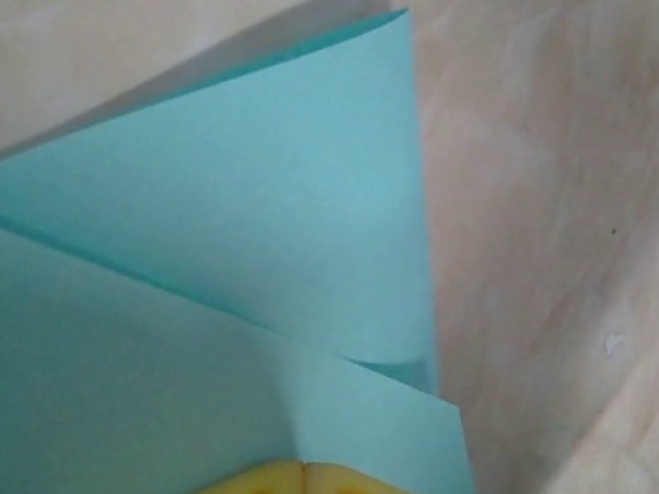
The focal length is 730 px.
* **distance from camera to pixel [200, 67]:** 0.074 m.
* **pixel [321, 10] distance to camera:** 0.087 m.
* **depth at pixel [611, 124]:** 0.170 m.
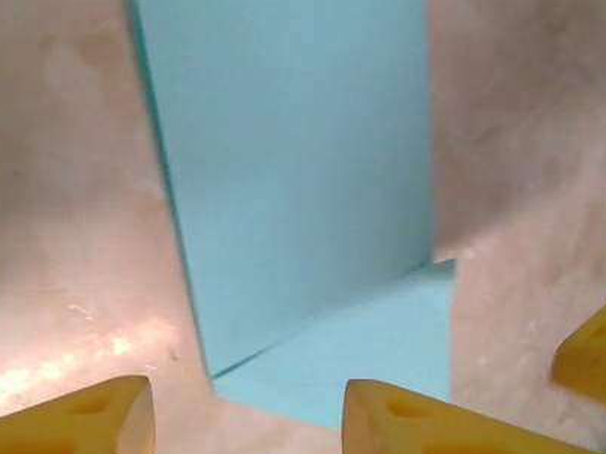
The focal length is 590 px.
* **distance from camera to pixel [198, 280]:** 0.143 m.
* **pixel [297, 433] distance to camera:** 0.183 m.
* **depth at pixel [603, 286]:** 0.366 m.
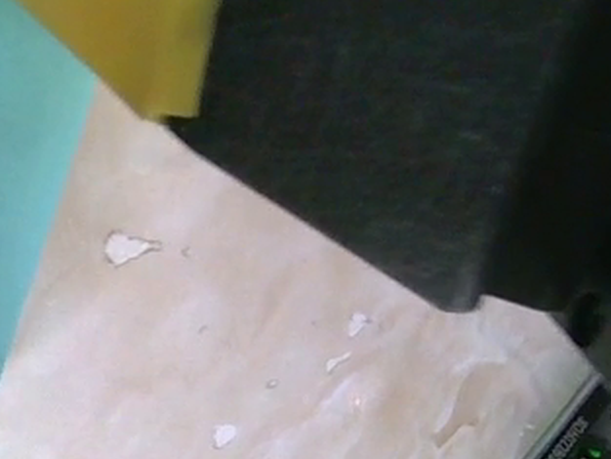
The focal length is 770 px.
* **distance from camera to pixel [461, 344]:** 0.249 m.
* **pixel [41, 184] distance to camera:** 0.105 m.
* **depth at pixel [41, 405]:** 0.114 m.
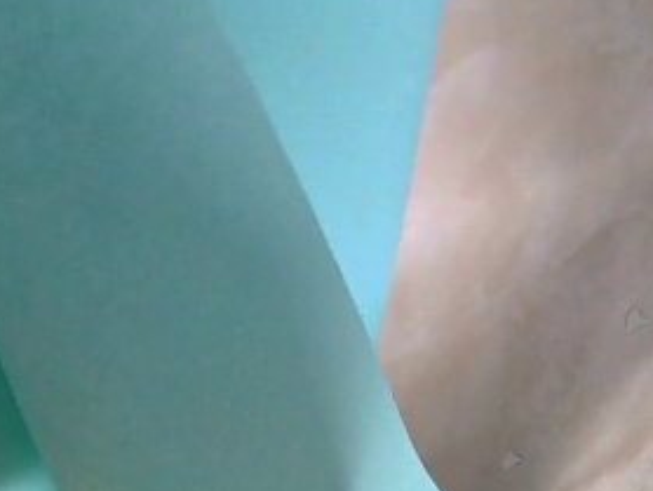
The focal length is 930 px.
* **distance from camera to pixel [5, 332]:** 0.069 m.
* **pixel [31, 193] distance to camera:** 0.066 m.
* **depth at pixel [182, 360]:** 0.076 m.
